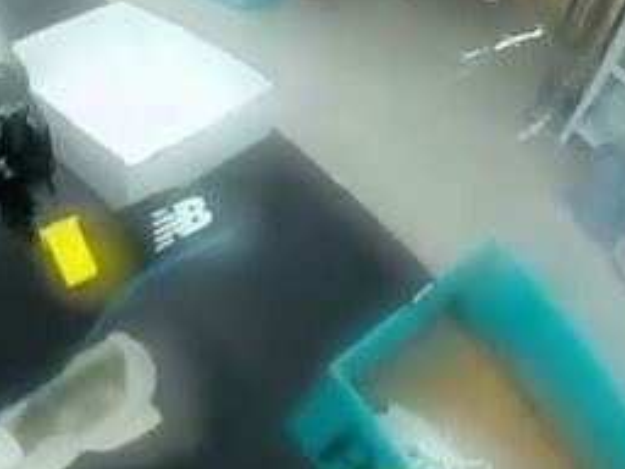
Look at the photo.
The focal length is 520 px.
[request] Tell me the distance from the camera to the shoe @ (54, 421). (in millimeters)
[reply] about 416 millimeters
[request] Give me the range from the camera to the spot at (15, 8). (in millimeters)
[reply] about 956 millimeters
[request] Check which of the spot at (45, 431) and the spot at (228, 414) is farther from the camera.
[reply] the spot at (228, 414)
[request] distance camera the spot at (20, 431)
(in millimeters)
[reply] about 380 millimeters
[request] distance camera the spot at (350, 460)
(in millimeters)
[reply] about 452 millimeters
